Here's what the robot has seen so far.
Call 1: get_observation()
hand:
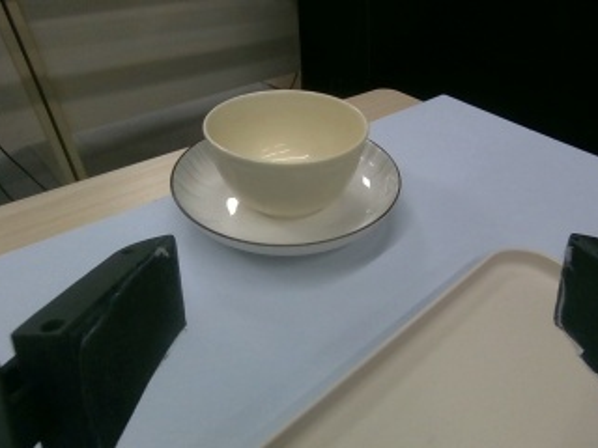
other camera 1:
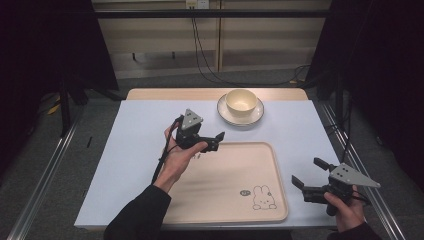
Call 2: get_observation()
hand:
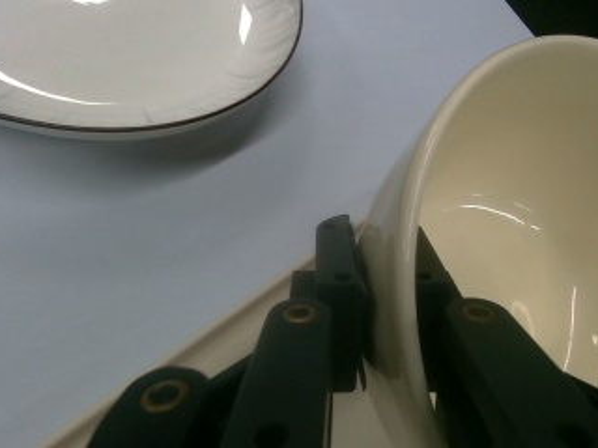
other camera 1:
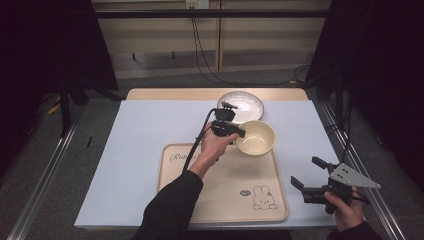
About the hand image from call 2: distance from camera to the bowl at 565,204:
120mm
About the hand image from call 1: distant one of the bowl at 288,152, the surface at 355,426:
the bowl at 288,152
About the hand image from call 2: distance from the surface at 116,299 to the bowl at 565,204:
154mm
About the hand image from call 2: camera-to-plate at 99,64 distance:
178mm
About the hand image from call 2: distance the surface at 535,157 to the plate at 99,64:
173mm
